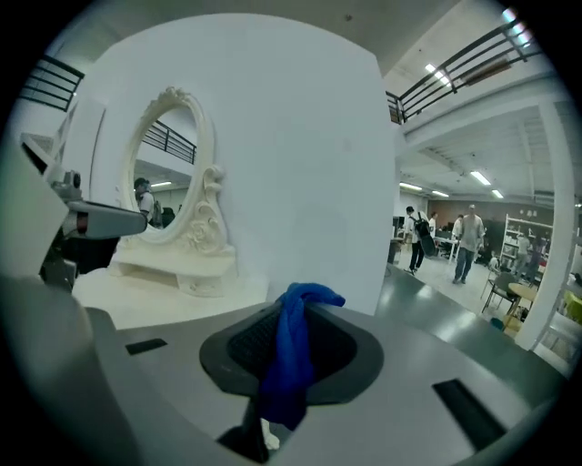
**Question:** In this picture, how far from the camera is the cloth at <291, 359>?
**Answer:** 3 inches

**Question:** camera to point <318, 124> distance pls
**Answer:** 17 inches

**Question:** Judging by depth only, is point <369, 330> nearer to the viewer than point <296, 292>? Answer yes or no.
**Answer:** Yes

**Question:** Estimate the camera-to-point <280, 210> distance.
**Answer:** 19 inches

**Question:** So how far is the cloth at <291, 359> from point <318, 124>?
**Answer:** 25 inches

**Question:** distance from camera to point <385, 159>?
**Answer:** 19 inches

